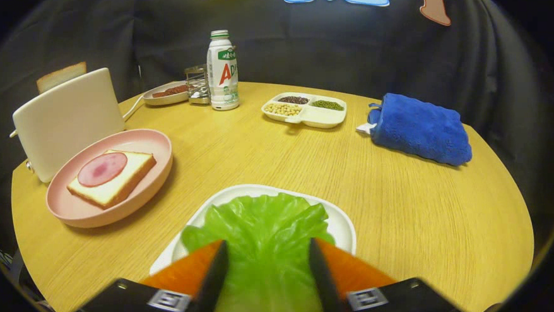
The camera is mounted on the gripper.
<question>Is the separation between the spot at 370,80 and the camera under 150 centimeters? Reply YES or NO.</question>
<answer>YES</answer>
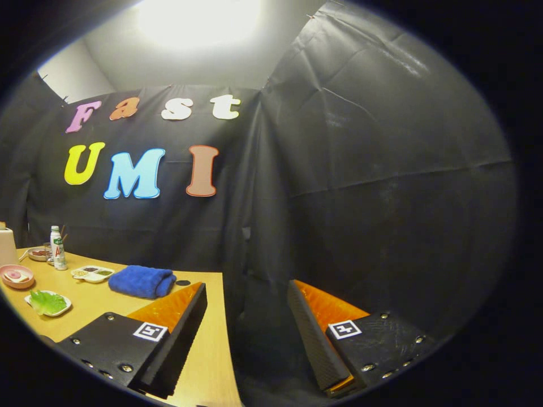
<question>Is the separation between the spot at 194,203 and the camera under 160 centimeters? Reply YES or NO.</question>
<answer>YES</answer>
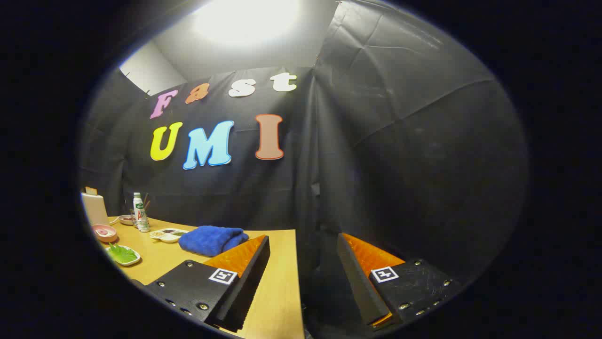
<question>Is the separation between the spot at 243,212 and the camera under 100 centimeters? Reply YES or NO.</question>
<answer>YES</answer>
